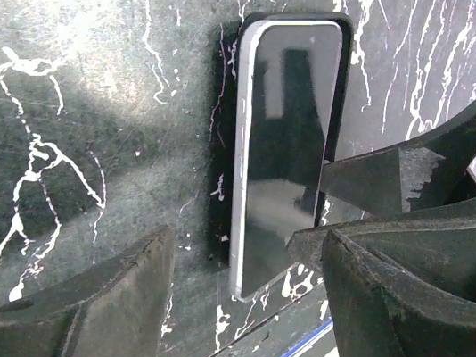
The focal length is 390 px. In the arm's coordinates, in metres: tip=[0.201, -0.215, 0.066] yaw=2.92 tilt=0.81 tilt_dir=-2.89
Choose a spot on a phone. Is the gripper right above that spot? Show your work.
Phone: pixel (291, 49)
Going straight down, the gripper lands at: (173, 182)
Gap right in the picture ≈ 0.059 m
Gap up in the picture ≈ 0.055 m
Picture right, in the arm's axes = (cos(yaw), sin(yaw)) = (cos(2.92), sin(2.92)) = (-0.976, 0.220)
Picture up, in the arm's axes = (-sin(yaw), cos(yaw)) = (-0.220, -0.976)
Move = gap right · picture right + gap up · picture up = 0.059 · (-0.976, 0.220) + 0.055 · (-0.220, -0.976) = (-0.070, -0.041) m
Goal = tip + move = (0.201, -0.215) + (-0.070, -0.041) = (0.131, -0.256) m
Distance to move = √((-0.070)² + (-0.041)²) = 0.081 m
Lined up (within 0.02 m)? 0.081 ≥ 0.02, so no
